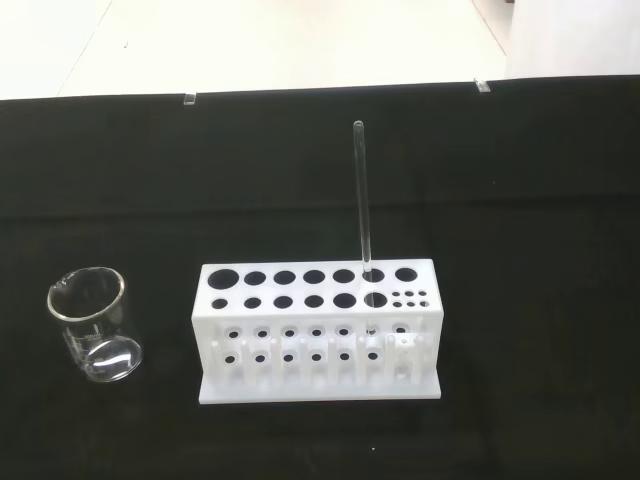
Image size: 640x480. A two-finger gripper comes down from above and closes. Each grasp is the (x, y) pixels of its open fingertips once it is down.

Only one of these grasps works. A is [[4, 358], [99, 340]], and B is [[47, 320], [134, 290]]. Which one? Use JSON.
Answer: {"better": "B", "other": "finger_hits_object"}

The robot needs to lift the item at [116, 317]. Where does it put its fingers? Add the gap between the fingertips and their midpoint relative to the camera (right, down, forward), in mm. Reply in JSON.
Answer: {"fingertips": [[45, 332], [140, 295]], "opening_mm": 90, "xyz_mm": [-217, 69, 583]}

